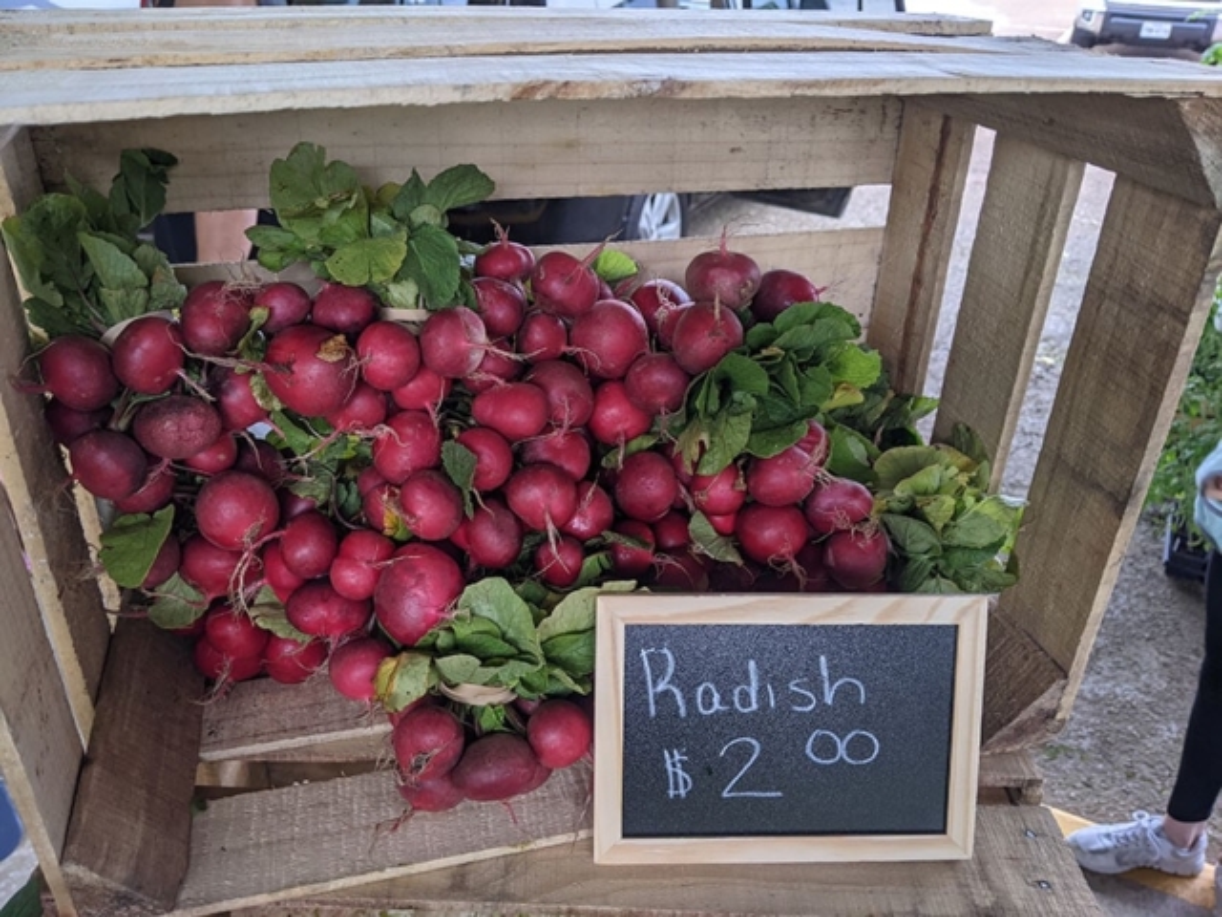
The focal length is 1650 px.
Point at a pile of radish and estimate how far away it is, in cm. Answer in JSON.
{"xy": [503, 482], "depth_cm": 80.9}
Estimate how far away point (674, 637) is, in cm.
77.6
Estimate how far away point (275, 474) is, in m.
0.826
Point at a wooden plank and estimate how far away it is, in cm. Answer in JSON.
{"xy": [508, 146], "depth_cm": 90.9}
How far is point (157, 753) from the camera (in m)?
0.806
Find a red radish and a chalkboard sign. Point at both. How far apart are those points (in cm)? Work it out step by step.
Red radish: pixel (417, 591), depth ≈ 77.6 cm
Chalkboard sign: pixel (785, 728), depth ≈ 79.0 cm
Offset across the image ≈ 18.7 cm
Depth offset = 79.0 - 77.6 = 1.4 cm
Total distance = √(offset across the image² + depth offset²) = √(18.7² + 1.4²) = 18.8 cm
